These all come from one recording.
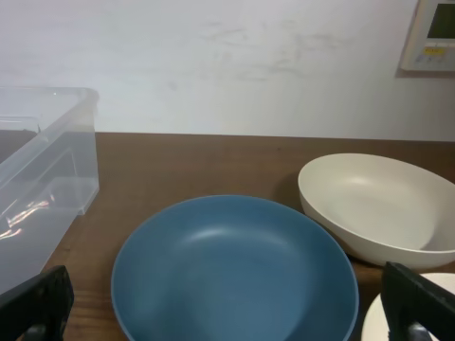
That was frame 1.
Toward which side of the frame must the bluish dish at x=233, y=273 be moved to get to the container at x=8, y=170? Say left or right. left
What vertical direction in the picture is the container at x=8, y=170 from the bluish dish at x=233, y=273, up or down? up
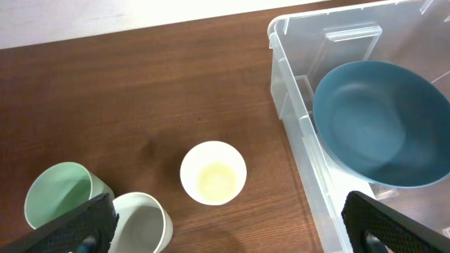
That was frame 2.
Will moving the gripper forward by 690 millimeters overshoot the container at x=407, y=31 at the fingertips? yes
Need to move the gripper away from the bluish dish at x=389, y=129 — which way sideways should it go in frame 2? left
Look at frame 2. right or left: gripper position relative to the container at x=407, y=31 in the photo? left
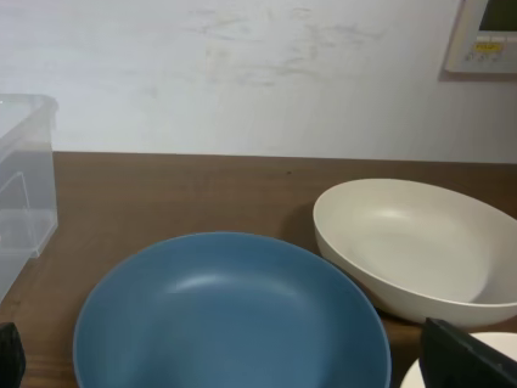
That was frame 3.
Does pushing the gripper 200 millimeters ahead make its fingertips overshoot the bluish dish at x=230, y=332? yes
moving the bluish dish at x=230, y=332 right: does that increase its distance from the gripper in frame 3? yes
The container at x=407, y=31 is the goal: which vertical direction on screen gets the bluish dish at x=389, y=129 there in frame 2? up
